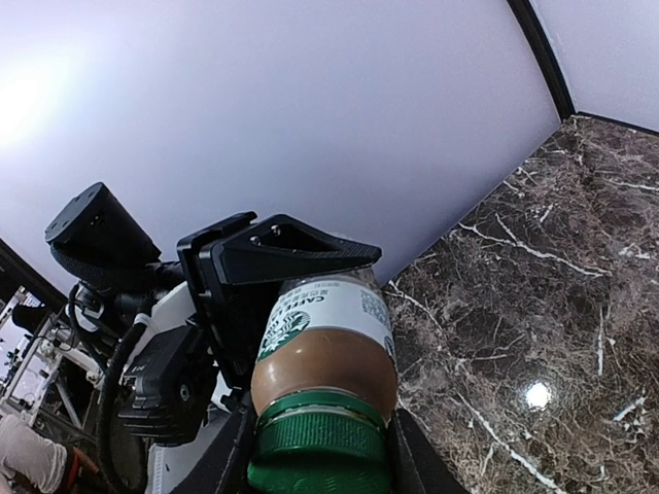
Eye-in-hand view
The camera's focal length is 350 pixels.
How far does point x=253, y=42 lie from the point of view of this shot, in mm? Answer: The depth is 450 mm.
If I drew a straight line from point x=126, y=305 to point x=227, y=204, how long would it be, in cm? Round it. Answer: Best guess: 34 cm.
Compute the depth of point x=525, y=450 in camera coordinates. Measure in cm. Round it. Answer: Its depth is about 28 cm.
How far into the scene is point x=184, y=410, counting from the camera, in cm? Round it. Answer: About 12 cm from the camera.
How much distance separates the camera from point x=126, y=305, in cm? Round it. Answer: Its depth is about 23 cm.
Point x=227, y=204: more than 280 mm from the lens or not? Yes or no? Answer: yes
